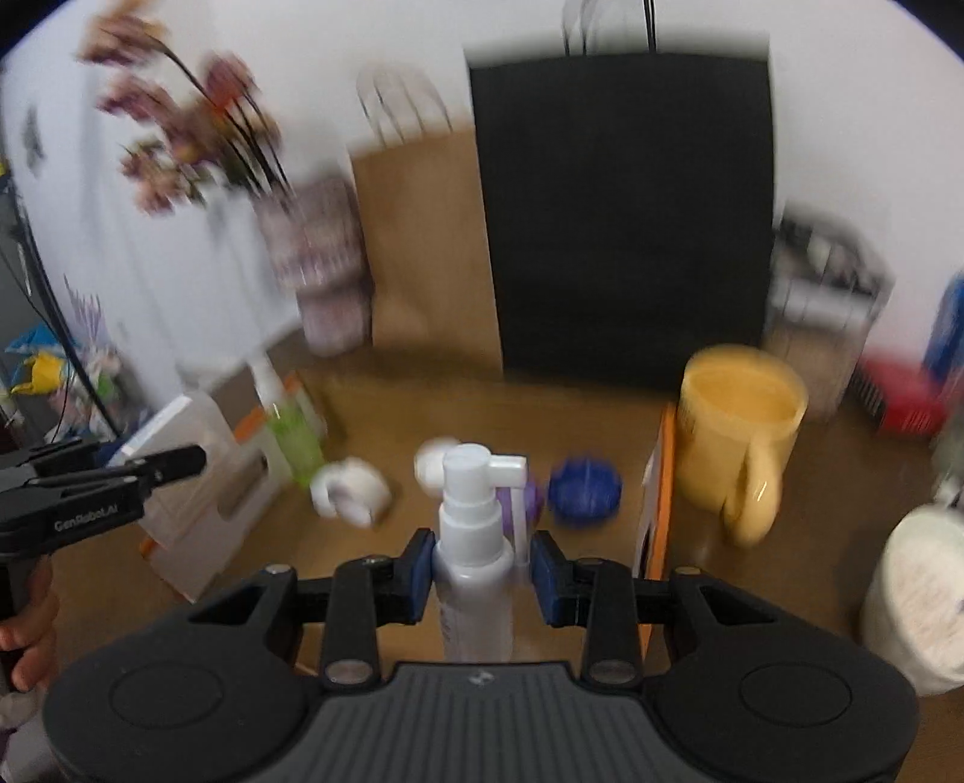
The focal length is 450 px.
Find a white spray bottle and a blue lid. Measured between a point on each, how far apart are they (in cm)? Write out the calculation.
White spray bottle: pixel (473, 553), depth ~ 11.8 cm
Blue lid: pixel (584, 488), depth ~ 31.0 cm
Difference in the image plane ~ 7.4 cm
Depth difference = 31.0 - 11.8 = 19.2 cm
Straight-line distance = sqrt(difference in the image plane**2 + depth difference**2) = sqrt(7.4**2 + 19.2**2) = 20.6 cm
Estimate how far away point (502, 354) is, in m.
0.466
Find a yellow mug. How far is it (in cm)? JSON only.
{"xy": [731, 439], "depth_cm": 25.2}
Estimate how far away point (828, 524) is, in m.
0.261
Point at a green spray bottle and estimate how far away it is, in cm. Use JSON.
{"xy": [289, 434], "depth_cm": 35.0}
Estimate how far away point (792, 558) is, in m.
0.250
